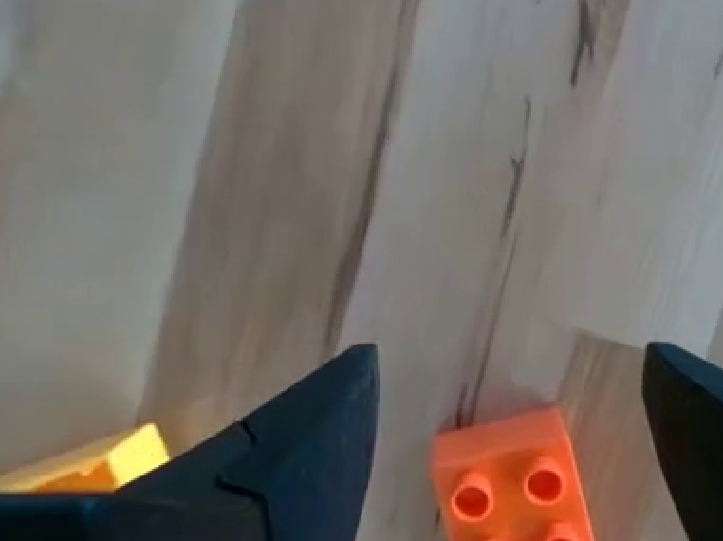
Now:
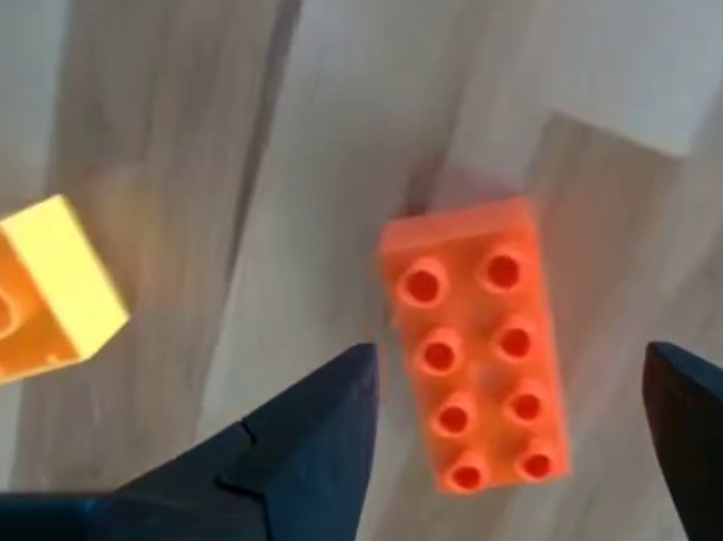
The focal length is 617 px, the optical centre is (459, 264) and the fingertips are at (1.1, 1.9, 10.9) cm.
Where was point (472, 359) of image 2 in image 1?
out of view
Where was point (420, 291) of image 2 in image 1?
[470, 506]
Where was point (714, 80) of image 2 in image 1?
[718, 296]
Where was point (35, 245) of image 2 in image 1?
[127, 468]
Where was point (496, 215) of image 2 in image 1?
[535, 425]
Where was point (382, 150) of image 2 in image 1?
[432, 370]
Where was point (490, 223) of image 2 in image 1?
[530, 434]
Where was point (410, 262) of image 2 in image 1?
[461, 477]
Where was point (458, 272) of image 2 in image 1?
[504, 487]
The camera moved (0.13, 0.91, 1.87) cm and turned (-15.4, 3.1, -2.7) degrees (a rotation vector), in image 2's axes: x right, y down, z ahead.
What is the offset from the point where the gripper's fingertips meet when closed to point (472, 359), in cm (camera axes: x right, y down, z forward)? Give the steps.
Match in image 1: out of view, so can't triangulate
Depth by eye ≈ 12.1 cm
Right of the camera = (x - centre x) * depth / focal length = (472 - 459) * 12.1 / 617 = 0.3 cm
Down from the camera = (y - centre y) * depth / focal length = (359 - 264) * 12.1 / 617 = 1.9 cm
From the fingertips = (right, down, depth) - fingertips = (0.3, 1.9, 12.1) - (1.1, 1.9, 10.9) = (-0.8, 0.0, 1.2) cm
Would closing now pinch that exact spot? maybe
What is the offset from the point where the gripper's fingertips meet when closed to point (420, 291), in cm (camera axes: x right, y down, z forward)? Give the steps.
Match in image 1: (470, 506)
Lens distortion: small
Corrected for the turn = (470, 506) rotated by (15.4, -3.1, 2.7) degrees = (430, 329)
Disparity in y = 329 - 291 = 38 px
Pixels from centre = 329 - 264 = 65 px
Depth = (focal length * move down - pixels from centre * move ahead) / disparity = (617 * 0.91 - 65 * 1.87) / 38 = (561.47 - 121.55) / 38 = 439.92 / 38 = 11.6 cm
Right of the camera = (x - centre x) * depth / focal length = (420 - 459) * 11.6 / 617 = -0.7 cm
Down from the camera = (y - centre y) * depth / focal length = (291 - 264) * 11.6 / 617 = 0.5 cm
From the fingertips = (right, down, depth) - fingertips = (-0.7, 0.5, 11.6) - (1.1, 1.9, 10.9) = (-1.8, -1.4, 0.7) cm
Would closing now pinch that exact spot? maybe
